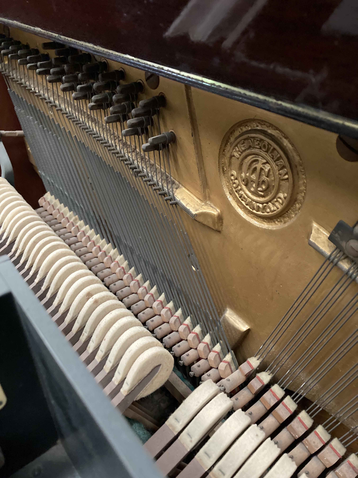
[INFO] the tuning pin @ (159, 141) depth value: 45.6 cm
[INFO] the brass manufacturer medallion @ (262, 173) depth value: 39.9 cm
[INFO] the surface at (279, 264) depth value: 42.2 cm
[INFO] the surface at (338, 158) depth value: 35.2 cm
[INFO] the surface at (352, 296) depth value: 38.8 cm
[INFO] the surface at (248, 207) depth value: 42.3 cm
